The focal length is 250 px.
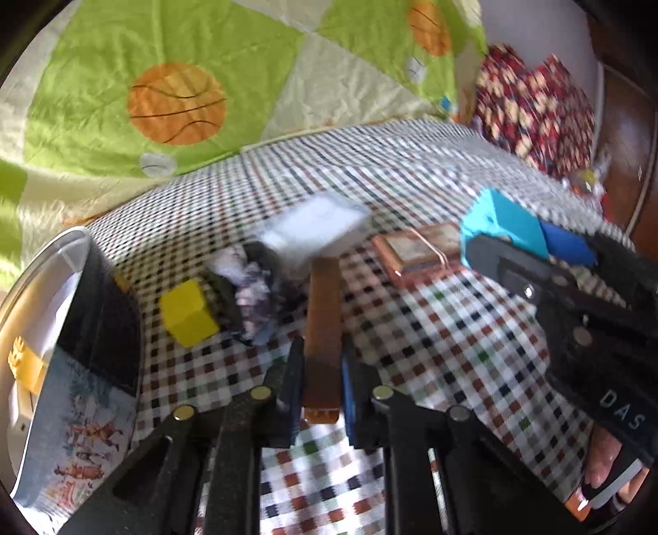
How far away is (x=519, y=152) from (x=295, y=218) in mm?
803

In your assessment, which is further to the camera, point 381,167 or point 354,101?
point 354,101

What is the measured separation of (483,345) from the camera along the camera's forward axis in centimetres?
12.3

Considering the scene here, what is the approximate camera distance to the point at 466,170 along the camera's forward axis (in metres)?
0.290

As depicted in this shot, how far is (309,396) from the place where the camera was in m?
0.092

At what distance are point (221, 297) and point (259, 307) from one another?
2.6 cm

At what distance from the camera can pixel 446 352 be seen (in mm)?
124

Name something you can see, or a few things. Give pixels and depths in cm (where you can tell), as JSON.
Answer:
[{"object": "yellow brick", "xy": [25, 362]}, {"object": "crumpled dark wrapper", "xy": [251, 288], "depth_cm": 12.6}, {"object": "brown wooden brush", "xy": [324, 329], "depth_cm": 11.4}, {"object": "yellow block", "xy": [187, 311], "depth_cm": 13.0}, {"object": "round tin", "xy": [99, 313]}]

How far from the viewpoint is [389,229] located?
203mm

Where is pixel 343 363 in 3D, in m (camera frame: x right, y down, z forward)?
(0.009, 0.033, 0.098)

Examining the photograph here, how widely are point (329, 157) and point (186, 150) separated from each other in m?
0.241

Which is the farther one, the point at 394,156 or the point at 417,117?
the point at 417,117

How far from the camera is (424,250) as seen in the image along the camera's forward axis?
0.514 feet

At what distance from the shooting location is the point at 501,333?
0.125m

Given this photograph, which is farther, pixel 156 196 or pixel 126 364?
pixel 156 196

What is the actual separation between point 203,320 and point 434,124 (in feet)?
1.854

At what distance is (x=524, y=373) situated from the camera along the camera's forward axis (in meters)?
0.105

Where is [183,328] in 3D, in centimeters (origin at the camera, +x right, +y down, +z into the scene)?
(-8.2, 2.8, 13.1)
